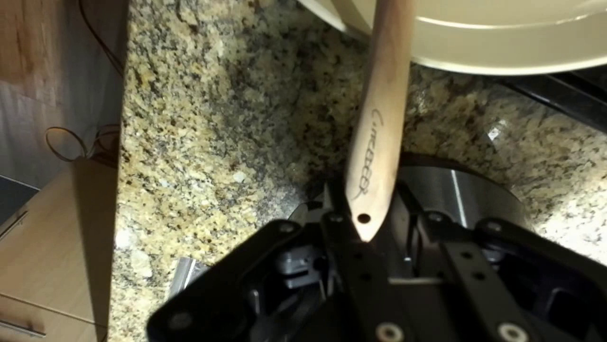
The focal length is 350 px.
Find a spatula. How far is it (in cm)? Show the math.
Pixel: (380, 118)
Endpoints: (359, 116), (403, 123)
Span in pixels = √((403 - 359)² + (123 - 116)²) = 45 px
Real span ≈ 1.9 cm
Depth = focal length · real span / span in pixels = 350 · 1.9 / 45 = 14.8 cm
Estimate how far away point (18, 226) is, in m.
1.155
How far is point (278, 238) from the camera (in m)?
0.113
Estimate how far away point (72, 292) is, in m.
1.075
